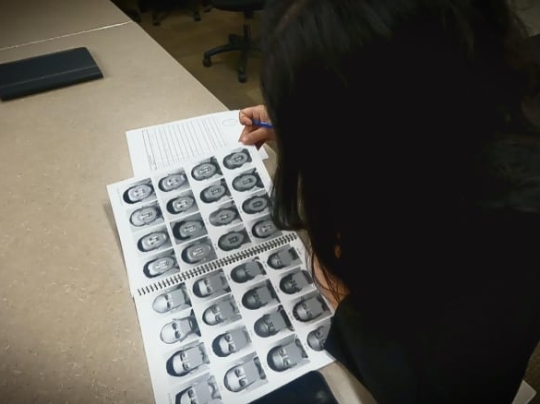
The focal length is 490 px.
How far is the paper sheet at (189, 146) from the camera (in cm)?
84.4
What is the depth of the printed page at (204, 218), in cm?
70.1
